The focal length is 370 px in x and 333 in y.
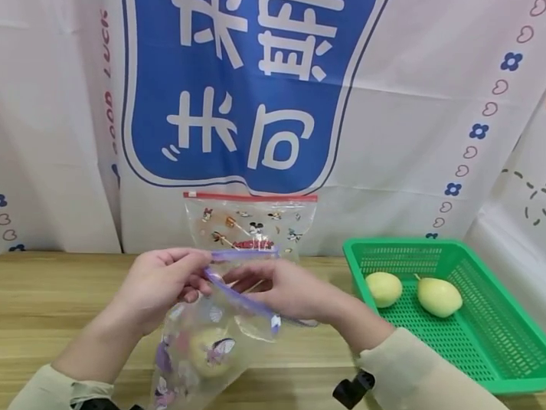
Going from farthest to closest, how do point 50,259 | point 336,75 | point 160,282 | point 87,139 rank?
point 50,259 > point 336,75 > point 87,139 > point 160,282

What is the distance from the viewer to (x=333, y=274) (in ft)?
2.510

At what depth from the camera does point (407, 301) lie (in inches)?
28.24

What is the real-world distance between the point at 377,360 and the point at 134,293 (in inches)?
10.06

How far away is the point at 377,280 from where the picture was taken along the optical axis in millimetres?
673

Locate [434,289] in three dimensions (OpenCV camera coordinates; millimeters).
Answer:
(304, 178, 678)

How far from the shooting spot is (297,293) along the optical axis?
41.0cm

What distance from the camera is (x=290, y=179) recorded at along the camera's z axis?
72.9 centimetres

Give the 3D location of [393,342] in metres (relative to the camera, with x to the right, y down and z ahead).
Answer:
(0.121, 0.153, 0.357)

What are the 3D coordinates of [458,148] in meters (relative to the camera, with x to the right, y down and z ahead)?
(0.371, -0.124, 0.747)

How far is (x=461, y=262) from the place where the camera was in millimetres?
739

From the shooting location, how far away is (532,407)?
0.554 metres

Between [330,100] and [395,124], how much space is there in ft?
0.459

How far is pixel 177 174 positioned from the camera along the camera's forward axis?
2.251 ft

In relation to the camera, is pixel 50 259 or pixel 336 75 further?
pixel 50 259

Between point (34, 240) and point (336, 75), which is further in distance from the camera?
point (34, 240)

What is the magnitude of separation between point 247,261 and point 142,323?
15.0 cm

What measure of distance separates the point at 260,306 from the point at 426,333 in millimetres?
411

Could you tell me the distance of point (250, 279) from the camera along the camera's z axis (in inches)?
18.71

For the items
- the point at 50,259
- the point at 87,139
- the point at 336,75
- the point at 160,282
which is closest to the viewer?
the point at 160,282

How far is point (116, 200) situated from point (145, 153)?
0.544 ft

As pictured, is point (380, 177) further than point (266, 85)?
Yes

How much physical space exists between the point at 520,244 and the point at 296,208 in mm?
444
